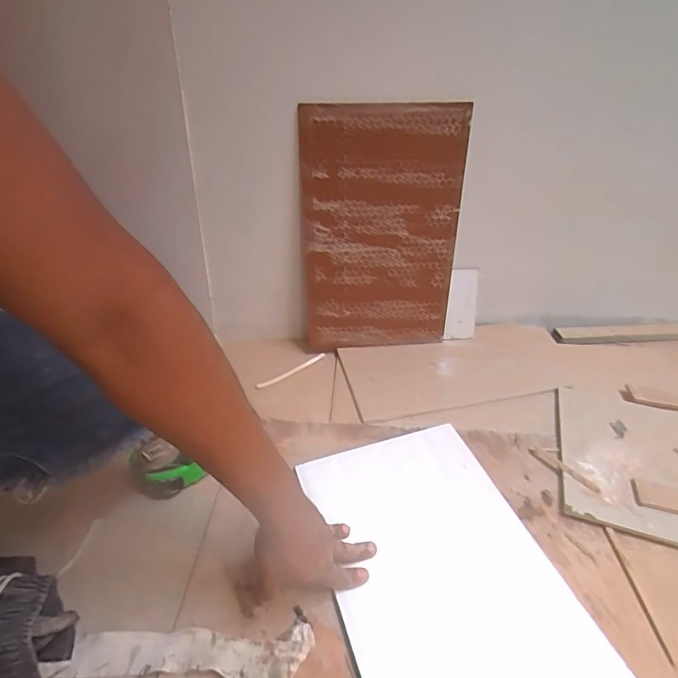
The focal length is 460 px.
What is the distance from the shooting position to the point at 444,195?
2.302ft

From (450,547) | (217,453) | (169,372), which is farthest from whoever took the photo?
(450,547)

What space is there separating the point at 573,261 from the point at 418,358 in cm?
31.9

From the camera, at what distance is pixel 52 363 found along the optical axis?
0.410 metres

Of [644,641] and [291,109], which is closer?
[644,641]

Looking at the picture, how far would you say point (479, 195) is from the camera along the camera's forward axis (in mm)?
790

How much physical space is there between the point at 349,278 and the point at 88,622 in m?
0.561

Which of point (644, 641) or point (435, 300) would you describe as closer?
point (644, 641)

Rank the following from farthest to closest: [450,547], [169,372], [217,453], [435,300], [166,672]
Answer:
[435,300]
[450,547]
[166,672]
[217,453]
[169,372]

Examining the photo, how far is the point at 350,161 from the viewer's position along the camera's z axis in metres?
0.664

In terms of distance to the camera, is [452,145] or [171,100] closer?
[171,100]

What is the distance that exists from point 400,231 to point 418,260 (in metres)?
0.059

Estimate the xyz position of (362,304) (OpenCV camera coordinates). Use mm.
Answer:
(41, -58, 784)

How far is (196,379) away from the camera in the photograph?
0.321m

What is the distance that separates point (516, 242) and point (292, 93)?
18.09 inches

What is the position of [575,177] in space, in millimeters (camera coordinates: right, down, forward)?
(349, -239, 675)

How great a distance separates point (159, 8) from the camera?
463mm

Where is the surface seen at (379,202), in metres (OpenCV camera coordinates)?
(0.062, -0.208, 0.700)

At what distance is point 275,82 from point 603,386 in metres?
0.672

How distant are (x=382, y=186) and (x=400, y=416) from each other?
35.0cm

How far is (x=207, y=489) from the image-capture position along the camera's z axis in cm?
60.9

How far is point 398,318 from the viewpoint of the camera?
80.5cm

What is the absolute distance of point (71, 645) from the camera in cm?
44.6
